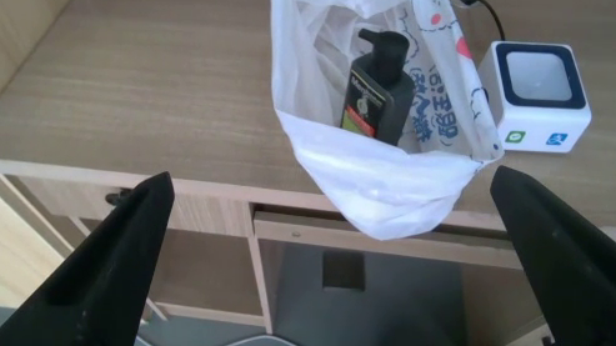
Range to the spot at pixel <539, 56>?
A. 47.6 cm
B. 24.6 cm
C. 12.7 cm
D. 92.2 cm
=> A.
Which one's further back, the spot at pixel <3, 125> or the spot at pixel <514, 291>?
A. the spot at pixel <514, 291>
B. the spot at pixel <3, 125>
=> A.
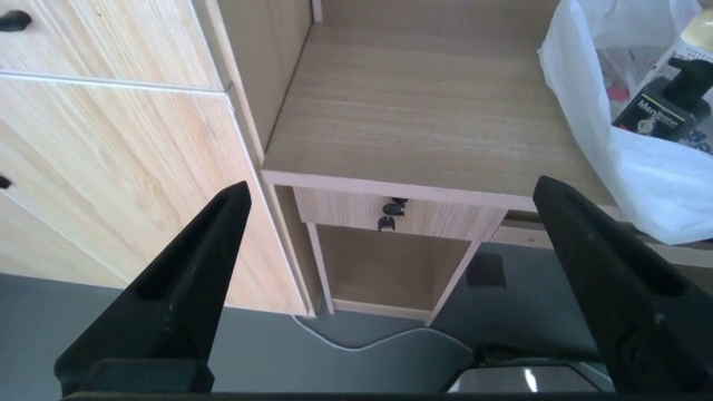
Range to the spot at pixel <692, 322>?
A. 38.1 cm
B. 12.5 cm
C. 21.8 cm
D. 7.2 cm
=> D.
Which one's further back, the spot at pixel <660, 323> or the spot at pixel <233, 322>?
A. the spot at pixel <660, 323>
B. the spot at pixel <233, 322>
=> B.
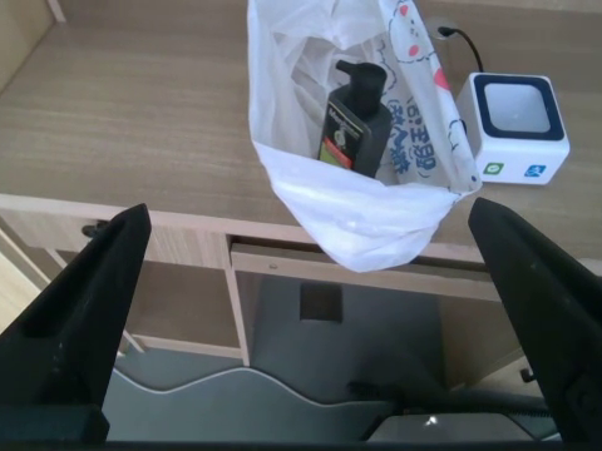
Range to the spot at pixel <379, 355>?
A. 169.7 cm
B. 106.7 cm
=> B.
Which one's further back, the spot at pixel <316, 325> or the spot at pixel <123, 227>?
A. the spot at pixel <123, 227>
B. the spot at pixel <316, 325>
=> B.
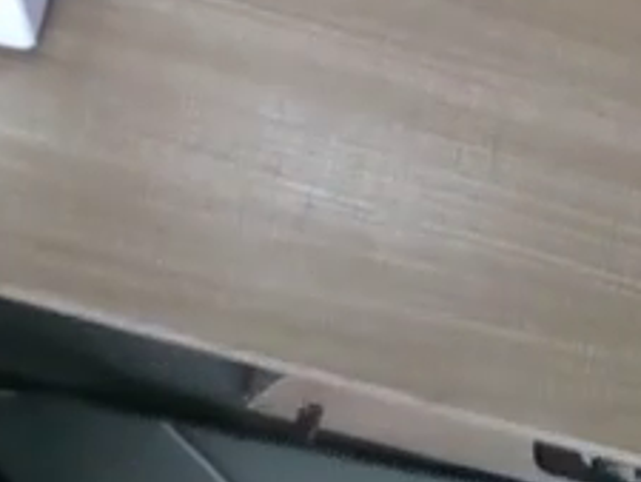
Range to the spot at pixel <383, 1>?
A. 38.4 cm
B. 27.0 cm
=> A.
